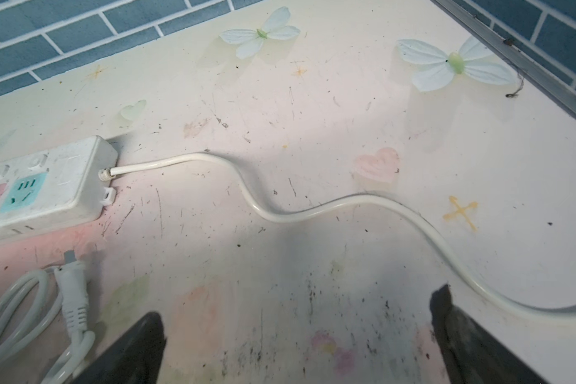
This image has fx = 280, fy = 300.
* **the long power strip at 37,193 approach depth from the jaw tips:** 14.8 centimeters
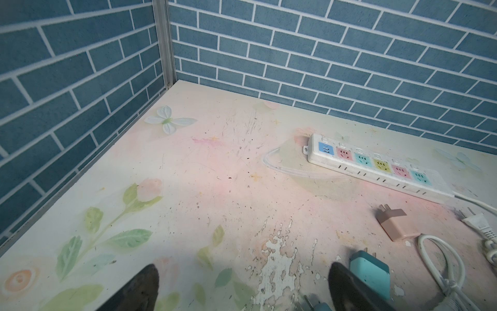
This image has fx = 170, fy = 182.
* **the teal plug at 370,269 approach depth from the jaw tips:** 8.7 centimeters
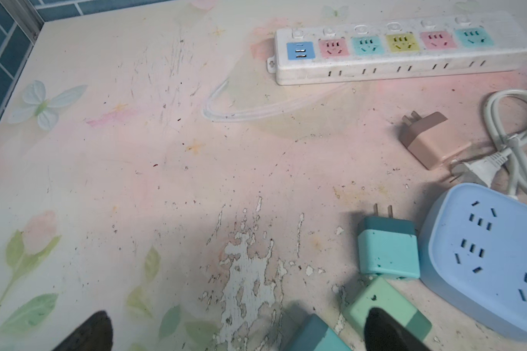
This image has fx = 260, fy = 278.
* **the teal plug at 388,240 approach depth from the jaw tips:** 10.4 centimeters
